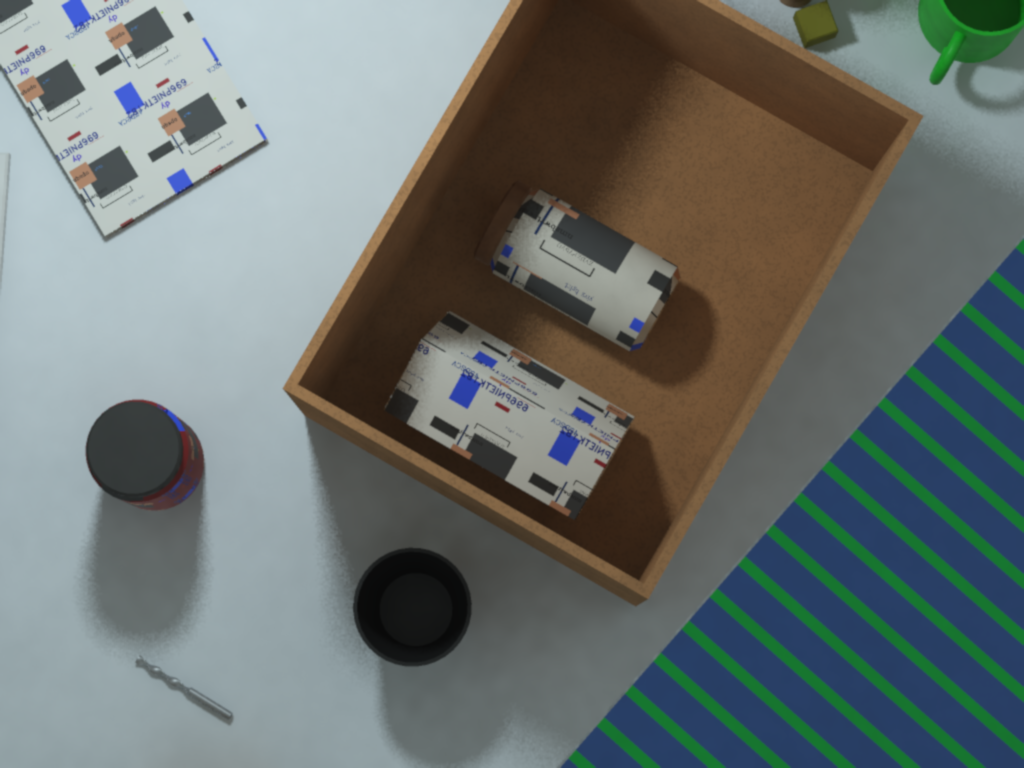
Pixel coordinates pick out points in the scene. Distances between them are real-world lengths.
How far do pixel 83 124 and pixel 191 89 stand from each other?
0.090m

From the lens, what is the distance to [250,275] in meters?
2.338

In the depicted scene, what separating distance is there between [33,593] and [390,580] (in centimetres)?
28.0

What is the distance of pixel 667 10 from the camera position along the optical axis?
7.256ft

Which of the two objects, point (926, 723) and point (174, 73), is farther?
point (926, 723)

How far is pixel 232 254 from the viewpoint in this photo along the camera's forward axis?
2.339 m

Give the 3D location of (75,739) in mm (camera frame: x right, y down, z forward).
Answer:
(-340, 277, 2302)

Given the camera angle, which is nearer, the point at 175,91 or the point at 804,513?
the point at 175,91

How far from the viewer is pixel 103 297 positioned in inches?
91.97

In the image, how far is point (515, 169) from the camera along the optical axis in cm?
234.3

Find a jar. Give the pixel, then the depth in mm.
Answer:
(144, 455), 2185 mm

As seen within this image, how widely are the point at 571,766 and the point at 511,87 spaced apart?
93.0cm

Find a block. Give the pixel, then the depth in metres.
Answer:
(815, 24), 2.330 metres

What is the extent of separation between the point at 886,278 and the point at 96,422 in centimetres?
63.1

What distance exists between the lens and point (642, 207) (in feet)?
7.676

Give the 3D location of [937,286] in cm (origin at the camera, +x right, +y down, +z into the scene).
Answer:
(33.6, -7.7, 233.6)

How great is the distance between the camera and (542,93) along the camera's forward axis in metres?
2.349

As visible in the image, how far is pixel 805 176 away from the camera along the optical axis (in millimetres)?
2342
